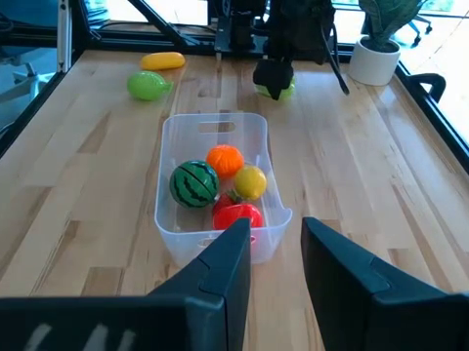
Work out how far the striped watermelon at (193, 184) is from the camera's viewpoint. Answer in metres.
0.387 metres
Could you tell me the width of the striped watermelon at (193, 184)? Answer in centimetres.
6.0 centimetres
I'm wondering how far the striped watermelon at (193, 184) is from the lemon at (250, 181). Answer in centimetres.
7.1 centimetres
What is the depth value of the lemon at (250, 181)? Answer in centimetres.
40.4 centimetres
